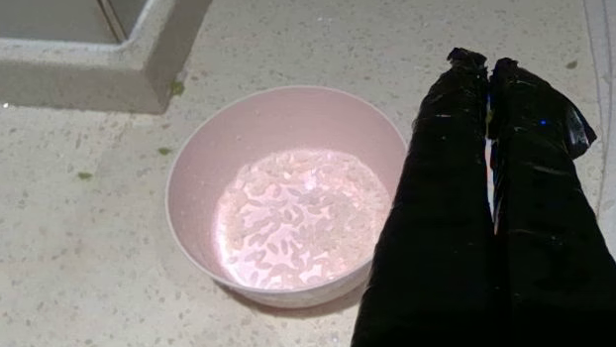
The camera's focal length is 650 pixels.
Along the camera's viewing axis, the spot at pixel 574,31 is 0.416 meters out.
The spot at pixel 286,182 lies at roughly 0.371 meters from the camera.
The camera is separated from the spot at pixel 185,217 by 0.340 meters.
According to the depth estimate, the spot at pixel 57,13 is 0.385 meters from the camera.
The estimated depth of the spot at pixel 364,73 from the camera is 0.419 meters.
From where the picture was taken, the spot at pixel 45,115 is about 0.430 meters away.
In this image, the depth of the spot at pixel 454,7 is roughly 0.447 meters.
